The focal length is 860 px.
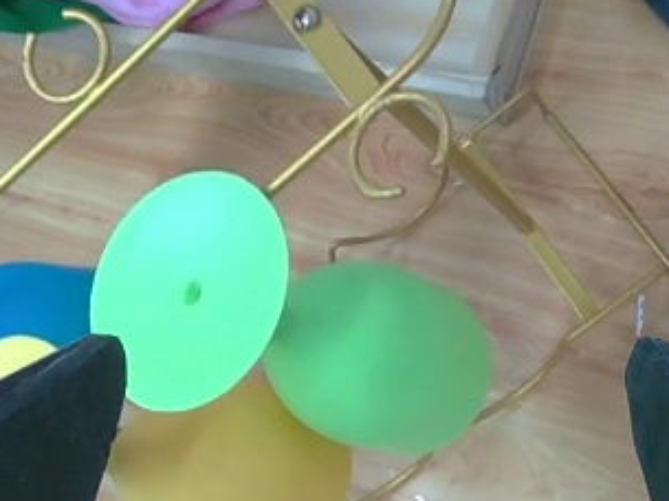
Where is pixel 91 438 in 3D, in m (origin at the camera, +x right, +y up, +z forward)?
(-0.039, -0.030, 0.140)

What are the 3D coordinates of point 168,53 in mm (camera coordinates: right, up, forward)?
(-134, 160, 710)

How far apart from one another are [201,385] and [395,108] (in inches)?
5.75

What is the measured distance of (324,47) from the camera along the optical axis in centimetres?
27.4

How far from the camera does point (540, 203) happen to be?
1.883 feet

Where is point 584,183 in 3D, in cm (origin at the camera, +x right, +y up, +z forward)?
(16.8, 4.5, 56.2)

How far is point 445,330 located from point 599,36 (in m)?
0.325

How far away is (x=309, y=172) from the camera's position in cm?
66.6

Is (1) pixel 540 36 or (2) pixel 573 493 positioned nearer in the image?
(2) pixel 573 493

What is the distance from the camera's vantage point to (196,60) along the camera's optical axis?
2.301 ft

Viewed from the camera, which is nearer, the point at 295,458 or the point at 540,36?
the point at 295,458

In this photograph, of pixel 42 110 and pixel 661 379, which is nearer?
pixel 661 379

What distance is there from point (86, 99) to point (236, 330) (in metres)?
0.112

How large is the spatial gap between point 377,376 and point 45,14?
1.806 feet

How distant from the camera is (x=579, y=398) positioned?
0.530 meters

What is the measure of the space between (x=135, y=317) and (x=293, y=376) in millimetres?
71

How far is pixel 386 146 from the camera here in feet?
2.102

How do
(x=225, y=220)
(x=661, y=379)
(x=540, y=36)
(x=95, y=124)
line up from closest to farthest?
(x=661, y=379) → (x=225, y=220) → (x=540, y=36) → (x=95, y=124)

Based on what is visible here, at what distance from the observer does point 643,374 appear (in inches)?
5.48

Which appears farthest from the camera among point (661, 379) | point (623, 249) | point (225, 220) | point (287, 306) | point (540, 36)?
point (540, 36)

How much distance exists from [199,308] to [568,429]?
336 mm

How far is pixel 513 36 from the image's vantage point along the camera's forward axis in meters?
0.572

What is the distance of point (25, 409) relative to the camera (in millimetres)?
117
